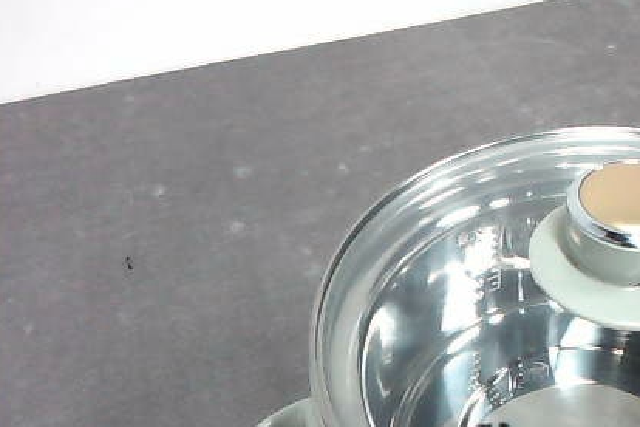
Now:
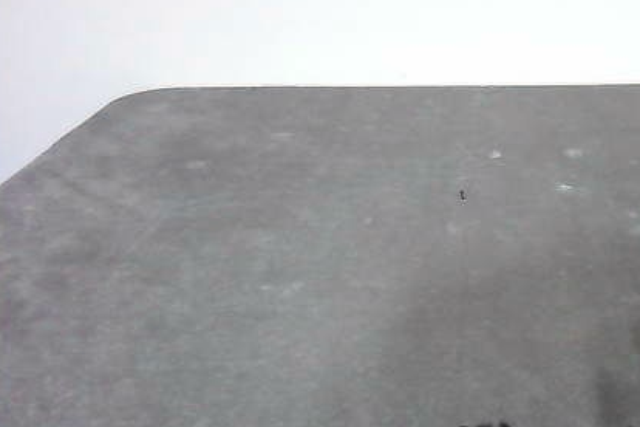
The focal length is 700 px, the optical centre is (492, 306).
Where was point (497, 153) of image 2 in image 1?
[160, 189]
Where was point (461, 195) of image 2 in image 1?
[127, 264]
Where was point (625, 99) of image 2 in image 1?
[291, 75]
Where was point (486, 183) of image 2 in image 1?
[153, 238]
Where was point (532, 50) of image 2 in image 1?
[178, 30]
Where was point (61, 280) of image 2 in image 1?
out of view
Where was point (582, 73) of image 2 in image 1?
[241, 45]
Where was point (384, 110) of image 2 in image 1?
[22, 144]
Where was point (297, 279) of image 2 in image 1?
out of view
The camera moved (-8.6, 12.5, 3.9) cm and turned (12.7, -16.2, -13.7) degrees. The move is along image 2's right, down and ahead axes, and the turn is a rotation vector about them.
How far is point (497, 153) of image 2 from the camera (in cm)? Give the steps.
Match in image 1: (160, 189)
Lens distortion: small
With the camera's turn undone = (160, 189) rotated by (-12.7, 16.2, 13.7) degrees = (397, 302)
Shift in y = 302 - 153 = 149 px
Pixels from centre = 302 - 306 = -4 px
Depth = (focal length · move down - pixels from centre · move ahead) / shift = (700 · 12.5 - (-4) · 3.9) / 149 = (8750 - (-15.6)) / 149 = 8765.6 / 149 = 58.8 cm
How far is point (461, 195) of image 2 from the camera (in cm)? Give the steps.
Match in image 1: (127, 264)
Lens distortion: small
With the camera's turn undone = (127, 264) rotated by (-12.7, 16.2, 13.7) degrees = (351, 361)
Shift in y = 361 - 195 = 166 px
Pixels from centre = 361 - 306 = 55 px
Depth = (focal length · move down - pixels from centre · move ahead) / shift = (700 · 12.5 - 55 · 3.9) / 166 = (8750 - 214.5) / 166 = 8535.5 / 166 = 51.4 cm
